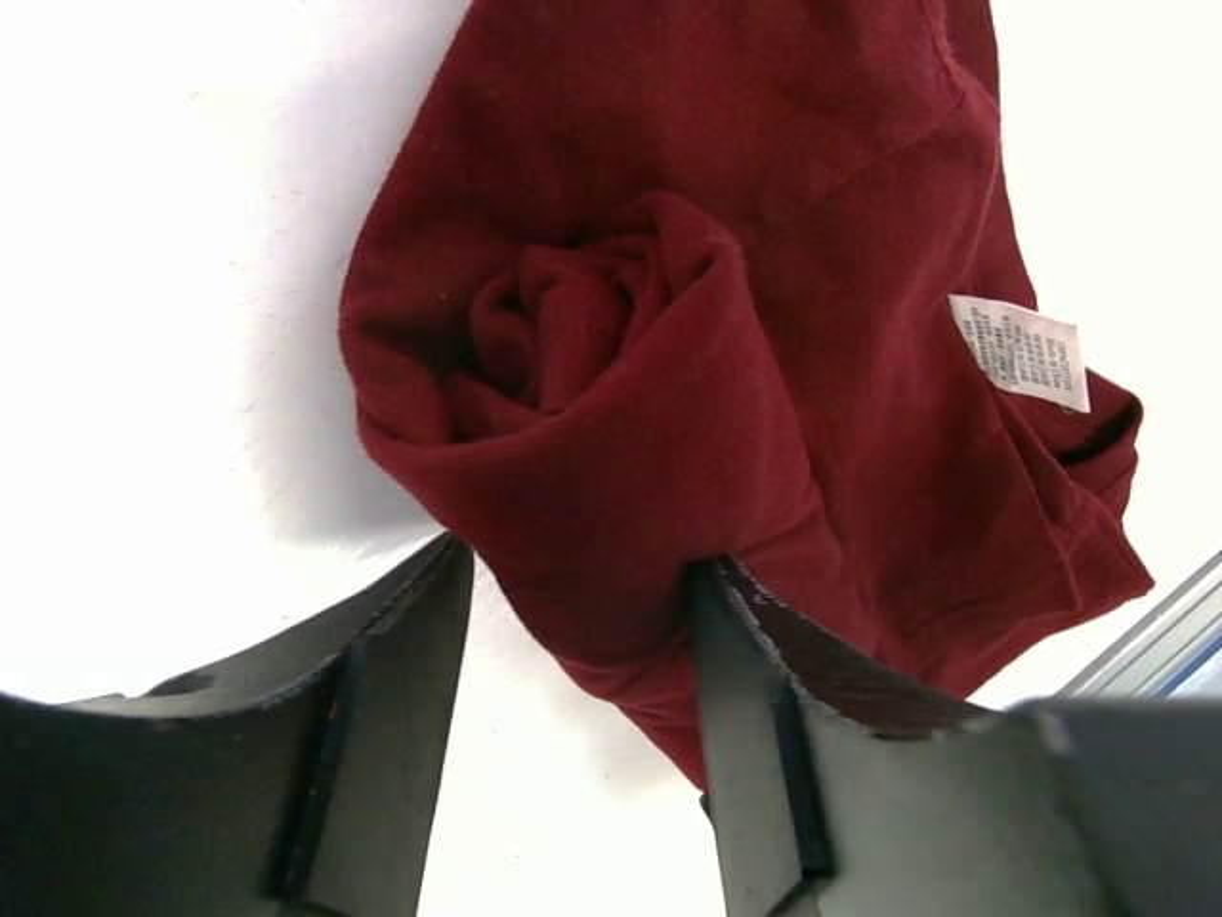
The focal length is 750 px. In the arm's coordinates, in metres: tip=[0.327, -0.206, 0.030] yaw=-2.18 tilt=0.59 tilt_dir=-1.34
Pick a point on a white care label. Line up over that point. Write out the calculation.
White care label: at (1028, 354)
Where the gripper would land: (578, 552)
Error right in the picture ≈ 0.103 m
Error up in the picture ≈ 0.032 m
Picture right, in the arm's axes = (cos(yaw), sin(yaw)) = (cos(-2.18), sin(-2.18)) = (-0.572, -0.820)
Picture up, in the arm's axes = (-sin(yaw), cos(yaw)) = (0.820, -0.572)
Move = error right * picture right + error up * picture up = 0.103 * (-0.572, -0.820) + 0.032 * (0.820, -0.572) = (-0.033, -0.103) m
New position = tip + move = (0.327, -0.206) + (-0.033, -0.103) = (0.294, -0.309) m
Distance to move = sqrt((-0.033)^2 + (-0.103)^2) = 0.108 m
Lined up before the move (within 0.02 m)? 0.108 >= 0.02, so no
